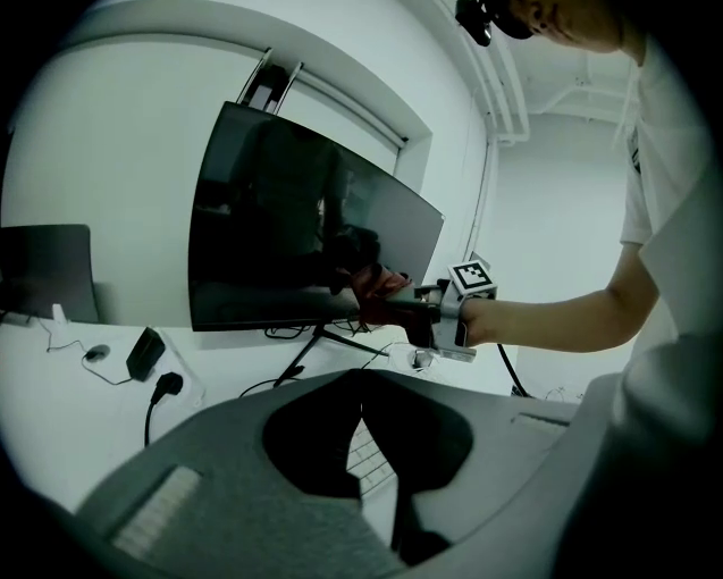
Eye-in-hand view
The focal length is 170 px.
does the monitor near 303,237 sit further than 0.5 m away from the lens
=> No
distance from camera to the spot at 367,347? (Unit: m) Reply in plain English.
=> Around 0.512 m.
Work out whether the spot at 460,143 or the spot at 237,303 is the more distant one. Reply in plain English.
=> The spot at 460,143, I'd say.
Depth of the spot at 429,199 from the viewer? (Unit: m) Reply in plain English.
=> Roughly 0.875 m from the viewpoint.
How much distance lies between the spot at 440,267 and the monitor near 303,237, point to point? (Unit: m) Reply in plain English.
=> Approximately 1.230 m.
how far is it the spot at 311,248 to the spot at 460,143
(Unit: m) Reply in plain English.
=> Best guess: 1.452 m.
Quick one: depth of the spot at 311,248? (Unit: m) Reply in plain English.
=> The camera is 0.304 m from the spot at 311,248.
